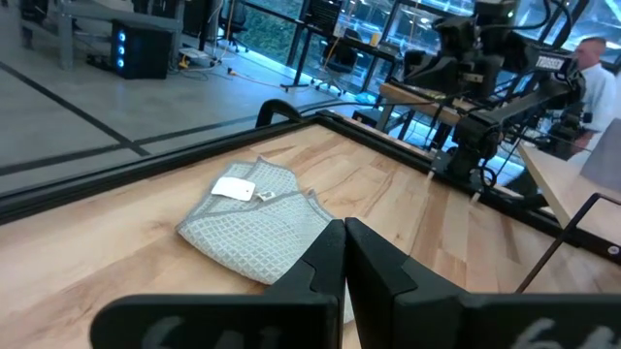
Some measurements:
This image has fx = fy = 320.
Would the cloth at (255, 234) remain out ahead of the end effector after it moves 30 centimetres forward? No.
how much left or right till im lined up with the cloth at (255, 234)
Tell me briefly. From here, 7.1 centimetres to the left.
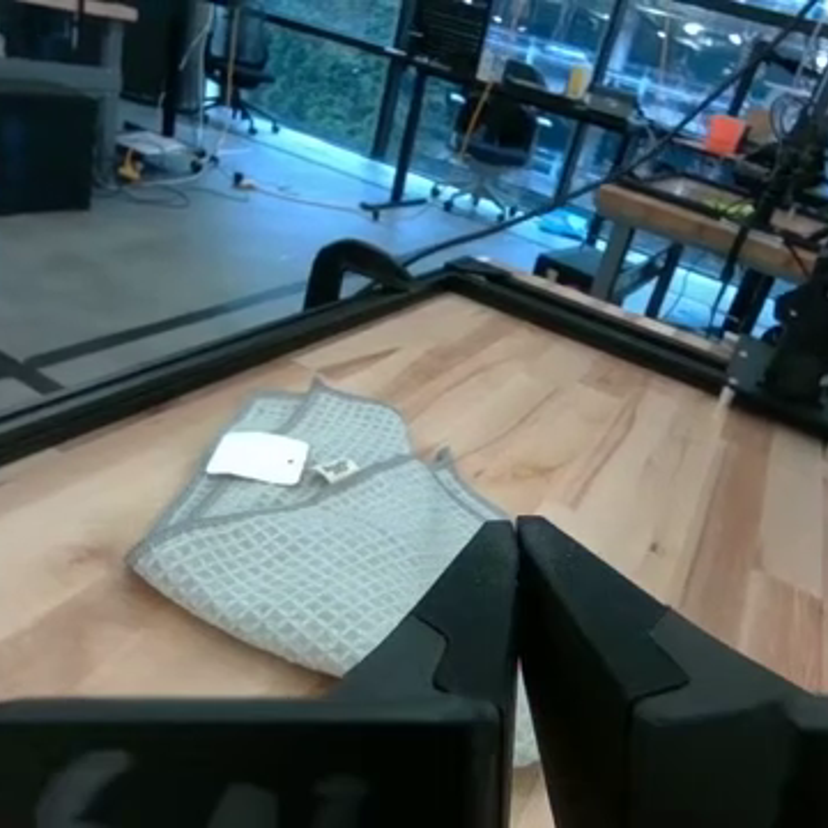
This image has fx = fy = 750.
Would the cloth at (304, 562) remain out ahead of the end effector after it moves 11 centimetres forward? Yes.
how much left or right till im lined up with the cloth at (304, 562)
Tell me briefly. From here, 7.1 centimetres to the left.
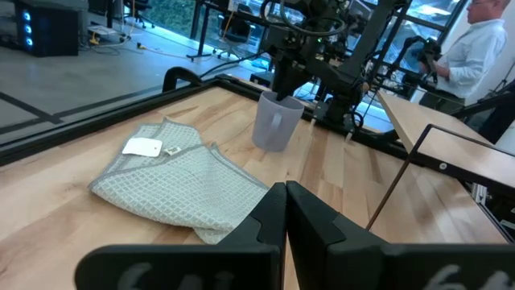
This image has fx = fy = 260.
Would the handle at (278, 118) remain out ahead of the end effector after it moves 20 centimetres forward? Yes.
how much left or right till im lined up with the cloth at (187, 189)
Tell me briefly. From here, 9.8 centimetres to the left.
